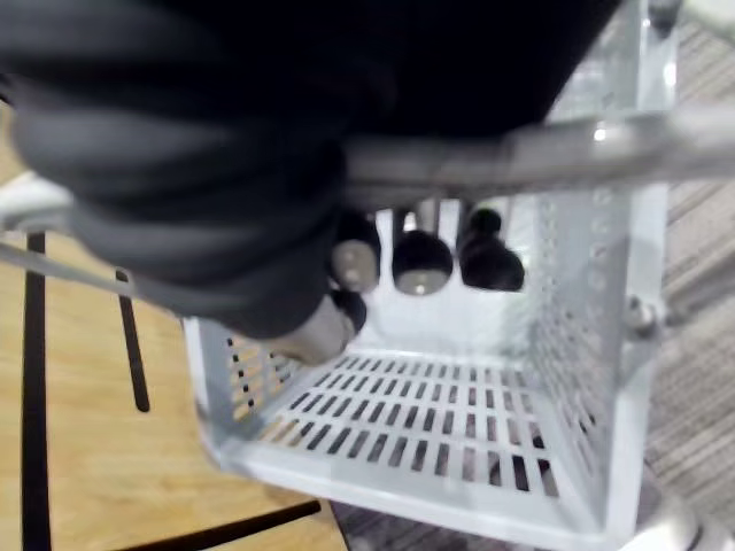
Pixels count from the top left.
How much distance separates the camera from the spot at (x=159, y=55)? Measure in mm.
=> 37 millimetres
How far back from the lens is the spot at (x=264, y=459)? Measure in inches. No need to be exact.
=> 10 inches
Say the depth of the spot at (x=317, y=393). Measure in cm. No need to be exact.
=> 35 centimetres
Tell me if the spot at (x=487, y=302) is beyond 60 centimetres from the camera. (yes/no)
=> No
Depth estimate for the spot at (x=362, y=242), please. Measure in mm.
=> 94 millimetres
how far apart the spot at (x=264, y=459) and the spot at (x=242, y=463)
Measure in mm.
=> 18 millimetres
